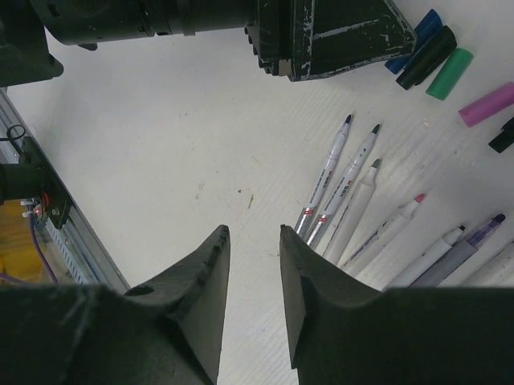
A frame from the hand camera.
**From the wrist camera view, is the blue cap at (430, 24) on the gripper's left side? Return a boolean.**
False

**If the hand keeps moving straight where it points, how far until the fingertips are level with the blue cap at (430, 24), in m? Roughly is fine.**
0.13 metres.

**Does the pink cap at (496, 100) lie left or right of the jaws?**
Right.

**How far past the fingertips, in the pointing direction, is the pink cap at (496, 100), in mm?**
78 millimetres.

